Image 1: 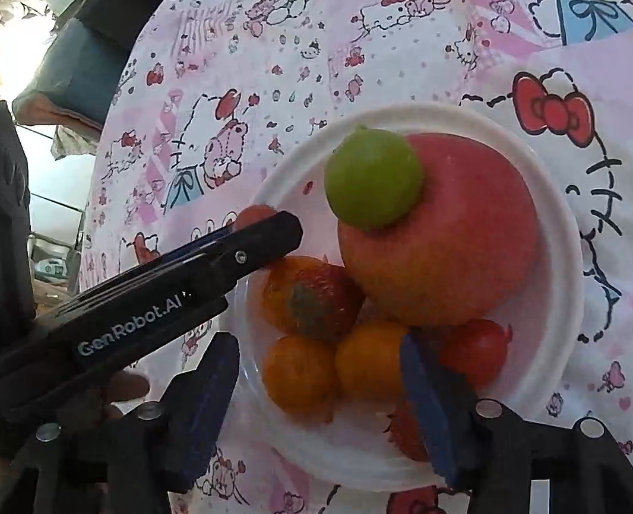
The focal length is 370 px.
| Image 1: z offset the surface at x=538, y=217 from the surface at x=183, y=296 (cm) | 3.1 |
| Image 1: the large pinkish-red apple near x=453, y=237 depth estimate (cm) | 11.0 |
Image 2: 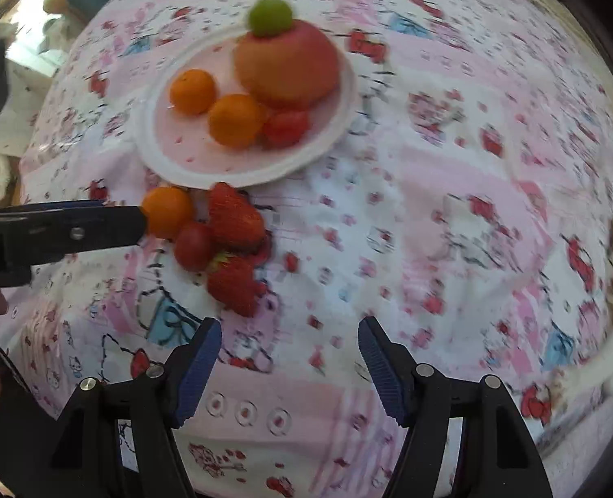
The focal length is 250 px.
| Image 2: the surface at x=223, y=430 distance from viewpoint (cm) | 13.5 |
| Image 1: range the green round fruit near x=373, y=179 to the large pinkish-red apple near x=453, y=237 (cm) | 3.1 |
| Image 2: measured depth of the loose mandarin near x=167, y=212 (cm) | 14.9 |
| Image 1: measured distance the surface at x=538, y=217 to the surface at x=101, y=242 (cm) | 40.7 |
